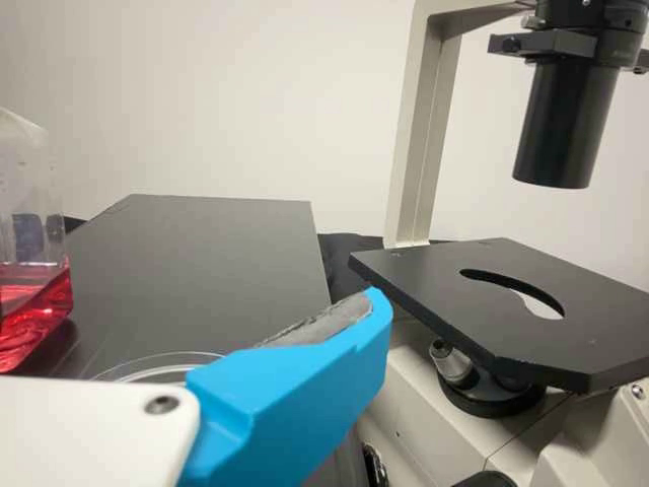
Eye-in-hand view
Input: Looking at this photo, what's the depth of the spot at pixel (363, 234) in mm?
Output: 1118 mm
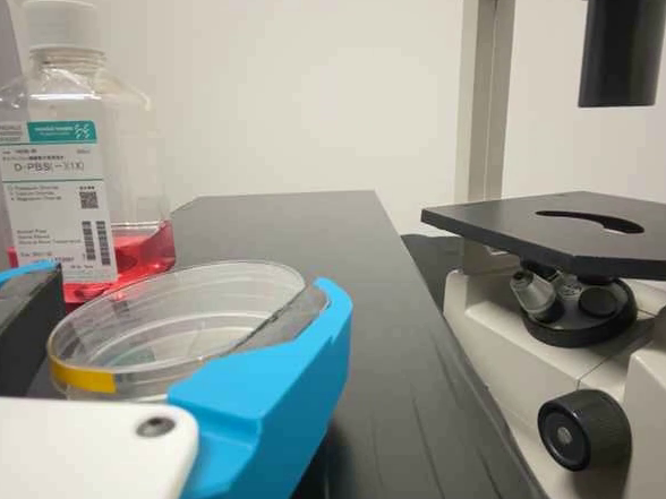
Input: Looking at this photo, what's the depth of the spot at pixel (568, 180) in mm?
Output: 956 mm
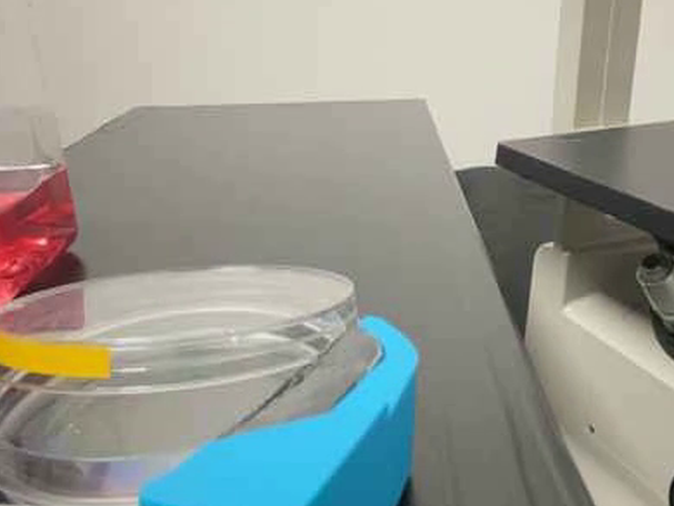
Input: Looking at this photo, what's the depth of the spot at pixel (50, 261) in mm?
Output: 315 mm
